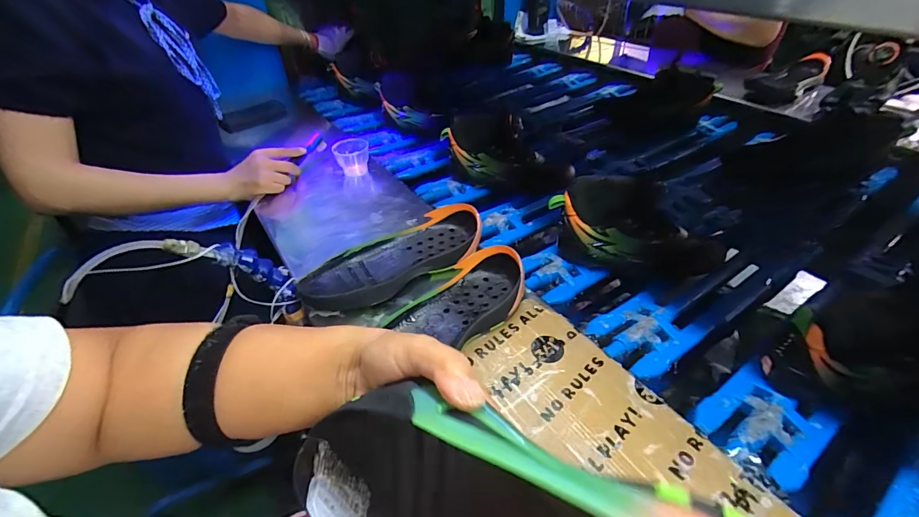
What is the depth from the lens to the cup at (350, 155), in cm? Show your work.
Edge pixels: (352, 137), (352, 177)
True span across the line of sight ≈ 7.3 cm
Span in pixels = 177 − 137 = 40 px
Focal length ≈ 400 px
Distance from the camera = focal length × true span / span in pixels = 400 × 7.3 / 40 = 73.0 cm
